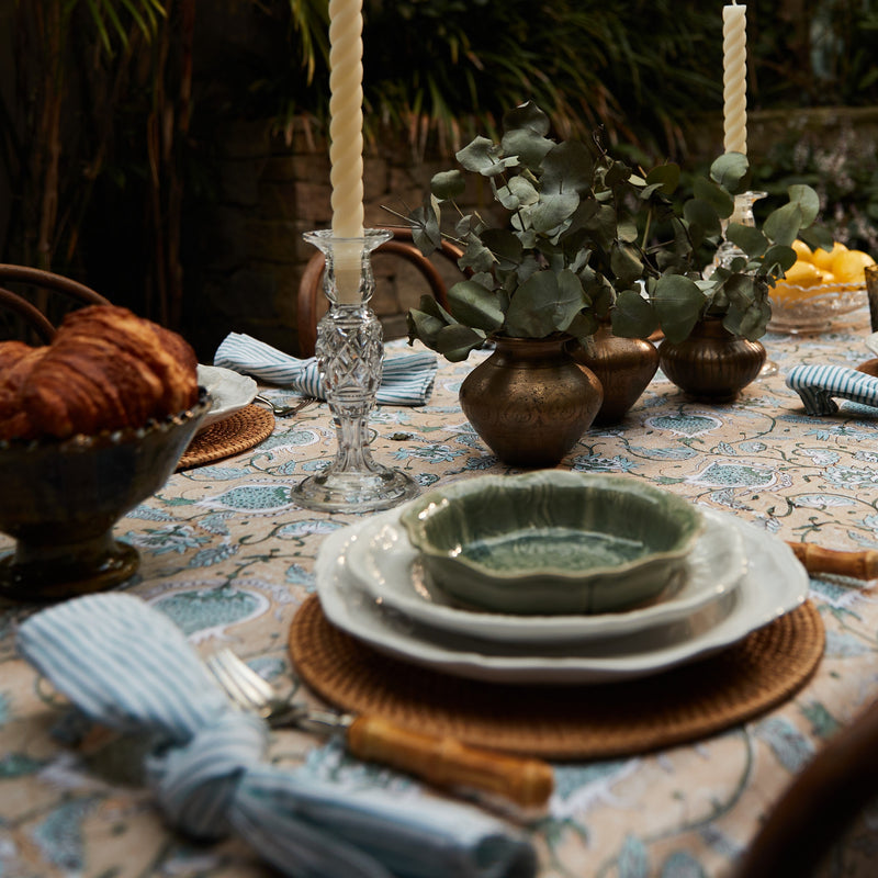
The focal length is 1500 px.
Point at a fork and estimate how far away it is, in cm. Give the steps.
Pixel: (390, 741)
Endpoints: (205, 662), (548, 794)
Apparent span = sqrt((548 - 205)**2 + (794 - 662)**2) = 368 px
Actual span ~ 19.0 cm
Depth = focal length * actual span / apparent span = 1500 * 19.0 / 368 = 77.4 cm
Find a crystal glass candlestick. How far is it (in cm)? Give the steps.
Pixel: (350, 384)
Endpoints: (346, 239), (355, 511)
Apparent span = sqrt((355 - 346)**2 + (511 - 239)**2) = 272 px
Actual span ~ 22.1 cm
Depth = focal length * actual span / apparent span = 1500 * 22.1 / 272 = 121.9 cm
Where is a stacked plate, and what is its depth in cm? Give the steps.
Pixel: (556, 644)
Endpoints: (323, 608), (803, 598)
Apparent span = sqrt((803 - 323)**2 + (608 - 598)**2) = 480 px
Actual span ~ 28.2 cm
Depth = focal length * actual span / apparent span = 1500 * 28.2 / 480 = 88.1 cm
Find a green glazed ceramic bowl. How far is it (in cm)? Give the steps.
Pixel: (551, 540)
Endpoints: (408, 538), (694, 542)
Apparent span = sqrt((694 - 408)**2 + (542 - 538)**2) = 286 px
Actual span ~ 18.4 cm
Depth = focal length * actual span / apparent span = 1500 * 18.4 / 286 = 96.5 cm
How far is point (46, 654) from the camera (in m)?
0.833
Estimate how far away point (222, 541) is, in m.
1.111
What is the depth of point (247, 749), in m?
0.766
